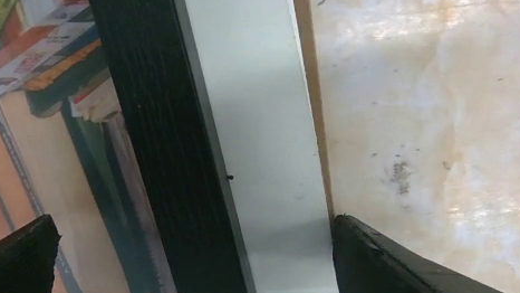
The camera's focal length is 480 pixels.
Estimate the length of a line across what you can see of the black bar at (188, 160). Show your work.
Actual size ≈ 2.4 cm
Opposite edges: (142, 174), (219, 151)
Size in pixels = sqrt((219 - 142)^2 + (174 - 151)^2) = 80 px
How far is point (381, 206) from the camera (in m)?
0.147
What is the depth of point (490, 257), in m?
0.148
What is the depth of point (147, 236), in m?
0.162
